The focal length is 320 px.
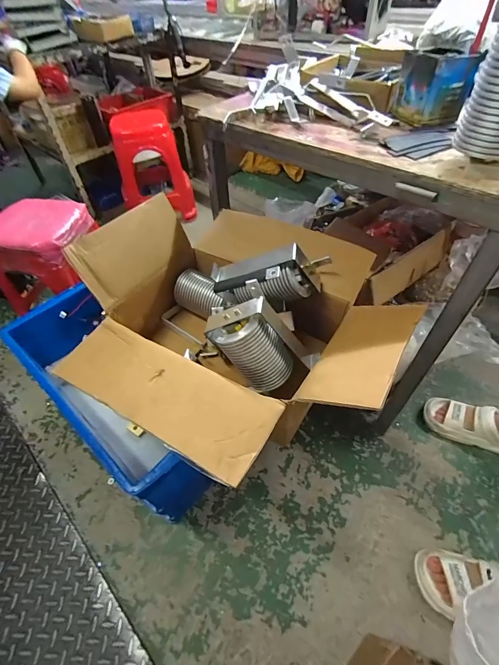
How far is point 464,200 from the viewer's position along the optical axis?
1.548ft

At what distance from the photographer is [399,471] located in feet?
3.075

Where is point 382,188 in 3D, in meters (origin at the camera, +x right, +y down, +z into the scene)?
(0.226, -0.245, 0.546)

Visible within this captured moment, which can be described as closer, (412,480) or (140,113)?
(412,480)

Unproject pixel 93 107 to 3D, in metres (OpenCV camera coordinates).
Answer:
(-0.837, -1.209, 1.727)

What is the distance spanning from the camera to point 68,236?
3.460 ft

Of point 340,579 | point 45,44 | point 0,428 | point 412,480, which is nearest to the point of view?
point 340,579

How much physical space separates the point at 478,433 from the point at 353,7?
163.1 cm

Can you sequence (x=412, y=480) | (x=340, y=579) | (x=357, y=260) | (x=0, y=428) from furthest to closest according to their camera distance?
(x=0, y=428), (x=412, y=480), (x=340, y=579), (x=357, y=260)

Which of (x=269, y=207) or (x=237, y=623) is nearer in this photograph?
(x=237, y=623)

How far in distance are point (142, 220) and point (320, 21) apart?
1328mm

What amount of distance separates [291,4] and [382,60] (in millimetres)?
883

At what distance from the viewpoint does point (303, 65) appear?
82.0cm

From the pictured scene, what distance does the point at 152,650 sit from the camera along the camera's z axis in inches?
28.37

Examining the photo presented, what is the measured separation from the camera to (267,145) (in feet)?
2.185

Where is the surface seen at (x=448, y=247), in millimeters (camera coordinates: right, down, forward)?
(619, -263, 999)

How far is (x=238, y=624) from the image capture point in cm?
74.4

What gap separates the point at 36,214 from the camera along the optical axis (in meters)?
1.054

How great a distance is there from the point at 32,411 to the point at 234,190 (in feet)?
5.187

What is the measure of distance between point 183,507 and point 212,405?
574 mm

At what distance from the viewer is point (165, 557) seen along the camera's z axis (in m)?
0.839

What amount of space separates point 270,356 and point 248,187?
1876 millimetres

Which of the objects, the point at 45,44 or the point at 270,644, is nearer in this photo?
the point at 270,644
